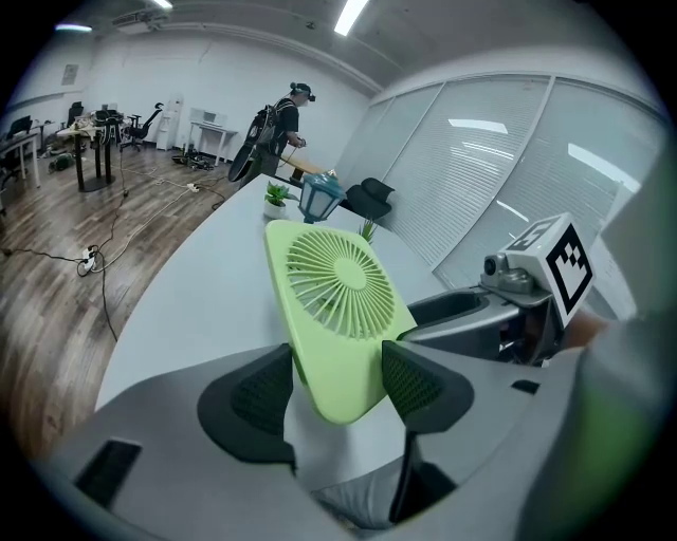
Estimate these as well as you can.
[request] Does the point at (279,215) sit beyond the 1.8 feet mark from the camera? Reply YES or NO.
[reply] NO
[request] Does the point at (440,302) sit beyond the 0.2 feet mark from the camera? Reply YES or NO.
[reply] YES
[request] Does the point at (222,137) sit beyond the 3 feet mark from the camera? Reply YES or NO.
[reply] YES
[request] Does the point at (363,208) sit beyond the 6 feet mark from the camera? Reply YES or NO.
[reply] NO
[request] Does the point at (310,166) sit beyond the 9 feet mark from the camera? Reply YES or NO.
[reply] NO
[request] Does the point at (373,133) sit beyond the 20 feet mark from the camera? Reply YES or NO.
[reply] NO
